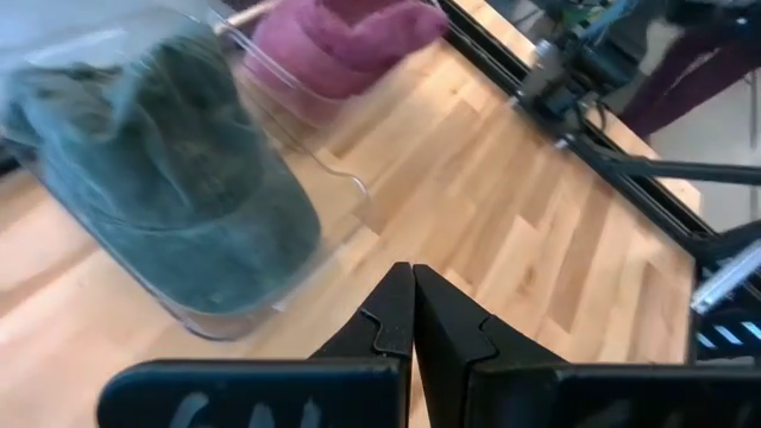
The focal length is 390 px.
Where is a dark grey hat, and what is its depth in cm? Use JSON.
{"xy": [162, 167], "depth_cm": 25.4}
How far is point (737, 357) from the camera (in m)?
0.749
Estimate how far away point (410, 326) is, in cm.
7.1
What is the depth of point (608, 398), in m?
0.037
